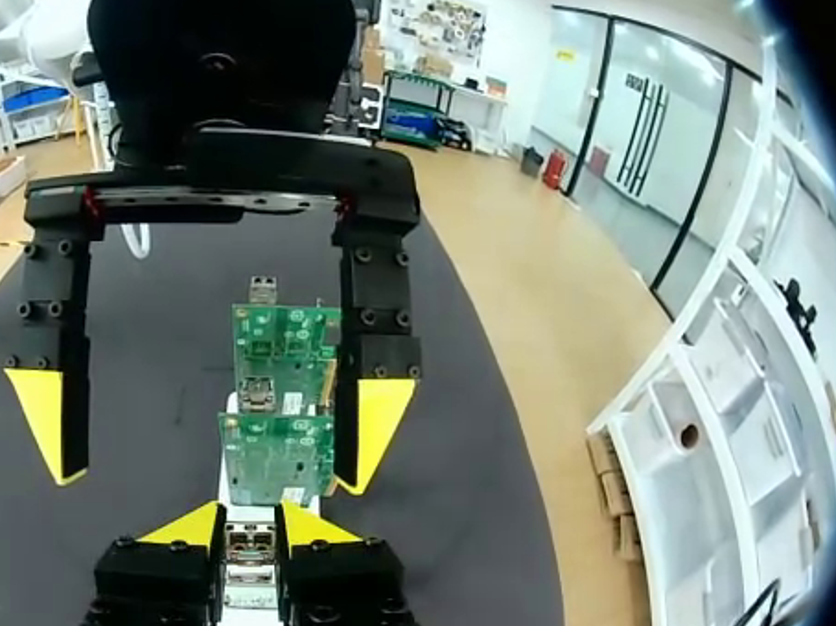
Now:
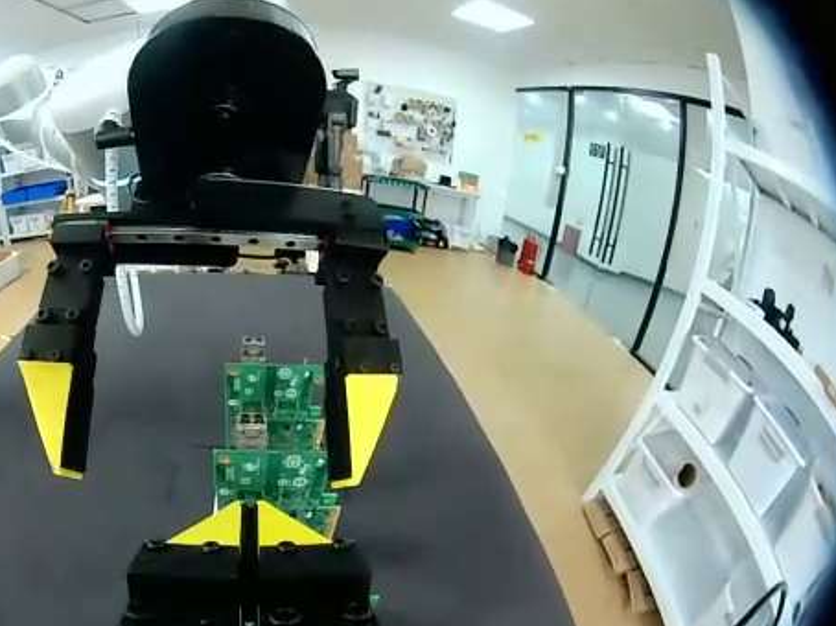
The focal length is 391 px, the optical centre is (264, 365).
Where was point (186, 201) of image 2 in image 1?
[177, 164]
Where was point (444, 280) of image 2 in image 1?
[465, 184]
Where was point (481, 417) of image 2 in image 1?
[496, 328]
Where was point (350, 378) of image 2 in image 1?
[364, 382]
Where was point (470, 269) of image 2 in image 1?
[492, 174]
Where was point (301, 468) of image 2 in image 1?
[308, 430]
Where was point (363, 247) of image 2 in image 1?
[389, 219]
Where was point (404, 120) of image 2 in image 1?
[430, 20]
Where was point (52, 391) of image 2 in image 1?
[44, 402]
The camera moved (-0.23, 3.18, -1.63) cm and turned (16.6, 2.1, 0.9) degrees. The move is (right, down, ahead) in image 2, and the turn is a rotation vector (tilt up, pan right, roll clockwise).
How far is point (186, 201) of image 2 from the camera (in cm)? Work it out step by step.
Same point in image 1: (177, 164)
Lens distortion: too large to triangulate
Depth ~ 14.4 cm
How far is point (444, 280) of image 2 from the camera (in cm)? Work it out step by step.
Same point in image 1: (465, 184)
Lens distortion: too large to triangulate
Depth ~ 302.1 cm
